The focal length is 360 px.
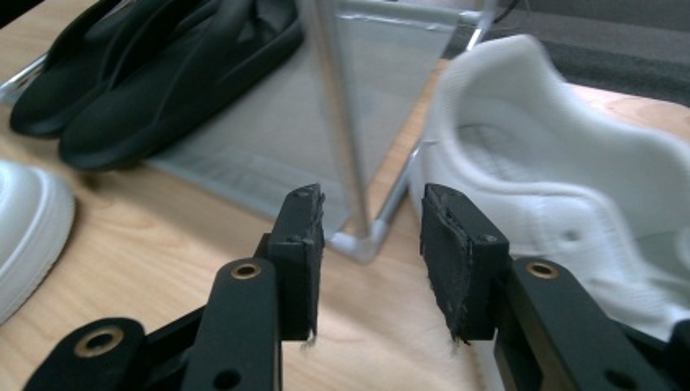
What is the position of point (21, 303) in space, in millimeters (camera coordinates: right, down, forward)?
(-230, 78, 251)

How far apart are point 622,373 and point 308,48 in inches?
14.21

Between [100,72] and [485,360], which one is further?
[100,72]

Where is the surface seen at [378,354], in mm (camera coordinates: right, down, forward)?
(19, 89, 198)

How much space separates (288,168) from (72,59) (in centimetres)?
27.2

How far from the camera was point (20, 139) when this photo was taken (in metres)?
0.36

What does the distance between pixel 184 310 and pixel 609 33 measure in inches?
60.52

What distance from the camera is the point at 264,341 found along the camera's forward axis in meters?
0.05

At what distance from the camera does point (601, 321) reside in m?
0.06

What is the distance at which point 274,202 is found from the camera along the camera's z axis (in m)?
0.26

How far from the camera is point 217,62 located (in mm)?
300

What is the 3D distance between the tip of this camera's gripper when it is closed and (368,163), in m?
0.16

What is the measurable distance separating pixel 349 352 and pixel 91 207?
9.61 inches

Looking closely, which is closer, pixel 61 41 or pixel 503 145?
pixel 503 145

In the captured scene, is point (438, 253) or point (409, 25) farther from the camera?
point (409, 25)

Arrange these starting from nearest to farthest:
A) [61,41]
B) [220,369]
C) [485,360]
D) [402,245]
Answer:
[220,369]
[485,360]
[402,245]
[61,41]

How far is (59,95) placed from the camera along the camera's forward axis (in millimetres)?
324

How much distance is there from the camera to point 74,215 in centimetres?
29.0

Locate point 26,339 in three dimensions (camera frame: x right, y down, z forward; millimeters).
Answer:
(-214, 97, 237)

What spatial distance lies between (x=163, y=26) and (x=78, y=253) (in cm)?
21.6

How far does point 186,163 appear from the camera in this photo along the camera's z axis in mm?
292

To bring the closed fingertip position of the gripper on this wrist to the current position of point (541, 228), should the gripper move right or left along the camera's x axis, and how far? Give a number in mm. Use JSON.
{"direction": "right", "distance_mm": 63}

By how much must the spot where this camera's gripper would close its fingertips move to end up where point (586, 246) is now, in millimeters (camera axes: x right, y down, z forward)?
(76, 12, 10)

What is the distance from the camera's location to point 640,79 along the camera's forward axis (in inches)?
42.32

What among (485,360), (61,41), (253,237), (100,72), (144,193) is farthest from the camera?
(61,41)

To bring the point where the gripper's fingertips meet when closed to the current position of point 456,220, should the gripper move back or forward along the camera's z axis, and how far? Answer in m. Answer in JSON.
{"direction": "back", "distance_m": 0.028}

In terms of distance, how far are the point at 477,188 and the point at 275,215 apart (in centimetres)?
14.9
